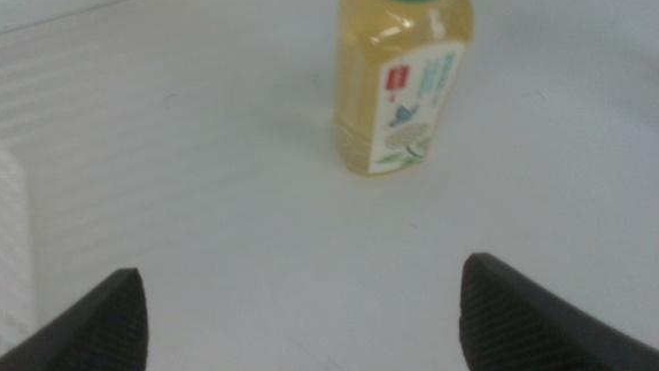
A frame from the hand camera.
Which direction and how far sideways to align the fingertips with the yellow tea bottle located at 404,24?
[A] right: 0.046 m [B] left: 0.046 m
[A]
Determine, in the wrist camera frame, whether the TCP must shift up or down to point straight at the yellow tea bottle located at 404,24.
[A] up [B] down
[A]
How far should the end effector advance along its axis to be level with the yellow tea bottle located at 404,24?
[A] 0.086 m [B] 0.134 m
[B]
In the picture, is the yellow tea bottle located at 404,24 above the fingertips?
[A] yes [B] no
[A]
